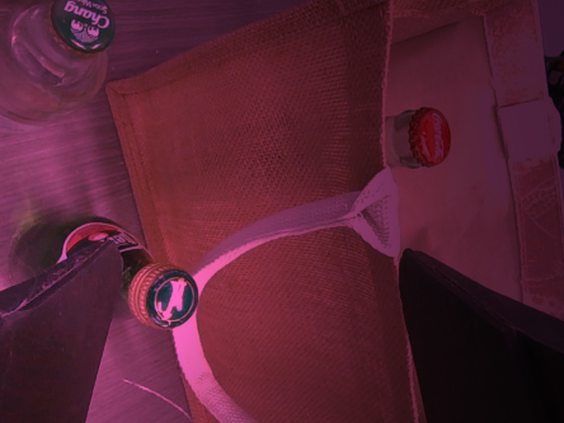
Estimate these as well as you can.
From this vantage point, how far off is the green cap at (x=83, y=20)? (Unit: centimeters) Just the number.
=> 20.0
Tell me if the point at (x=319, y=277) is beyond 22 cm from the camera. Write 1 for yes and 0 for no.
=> 1
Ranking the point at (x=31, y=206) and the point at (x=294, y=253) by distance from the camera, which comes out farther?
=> point at (x=31, y=206)
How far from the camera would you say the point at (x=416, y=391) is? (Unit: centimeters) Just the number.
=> 22.1
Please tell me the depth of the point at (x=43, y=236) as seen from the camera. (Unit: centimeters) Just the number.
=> 28.5
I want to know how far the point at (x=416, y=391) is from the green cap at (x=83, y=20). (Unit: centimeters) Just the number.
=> 21.2
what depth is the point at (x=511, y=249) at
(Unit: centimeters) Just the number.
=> 36.1
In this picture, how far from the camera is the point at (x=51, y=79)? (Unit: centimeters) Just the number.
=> 22.4
